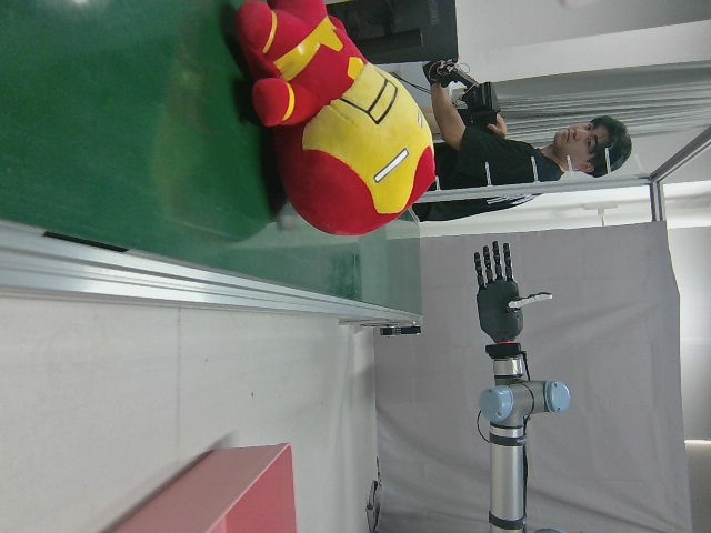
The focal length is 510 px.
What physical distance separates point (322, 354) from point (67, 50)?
39.90 inches

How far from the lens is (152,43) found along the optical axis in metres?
0.244

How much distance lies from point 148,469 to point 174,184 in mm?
403

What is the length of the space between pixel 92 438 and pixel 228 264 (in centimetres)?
27.5

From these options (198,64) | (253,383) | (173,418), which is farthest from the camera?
(253,383)

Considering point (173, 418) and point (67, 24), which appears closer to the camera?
point (67, 24)

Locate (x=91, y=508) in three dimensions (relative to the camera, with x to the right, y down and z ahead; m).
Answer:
(-0.239, 0.218, 0.460)

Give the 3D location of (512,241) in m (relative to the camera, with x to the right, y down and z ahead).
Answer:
(0.509, -0.082, 1.673)

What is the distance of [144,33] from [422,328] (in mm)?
1525

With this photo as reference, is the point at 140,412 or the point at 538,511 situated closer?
the point at 140,412

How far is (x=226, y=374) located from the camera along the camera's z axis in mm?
718

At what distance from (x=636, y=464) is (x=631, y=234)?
0.690m

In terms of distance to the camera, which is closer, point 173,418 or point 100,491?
point 100,491

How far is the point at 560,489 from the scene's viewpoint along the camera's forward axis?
1553 mm

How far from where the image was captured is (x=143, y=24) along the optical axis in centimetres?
23.8

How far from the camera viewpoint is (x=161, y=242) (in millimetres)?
243

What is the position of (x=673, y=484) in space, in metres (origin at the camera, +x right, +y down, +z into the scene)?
(0.922, 0.635, 1.483)

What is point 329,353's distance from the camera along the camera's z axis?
1213 millimetres

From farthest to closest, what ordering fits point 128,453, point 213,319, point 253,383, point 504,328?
point 504,328 → point 253,383 → point 213,319 → point 128,453

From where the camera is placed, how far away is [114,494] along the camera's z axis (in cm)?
49.0

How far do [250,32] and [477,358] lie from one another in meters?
1.467

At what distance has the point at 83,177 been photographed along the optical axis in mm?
195

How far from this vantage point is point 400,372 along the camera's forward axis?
5.574 ft
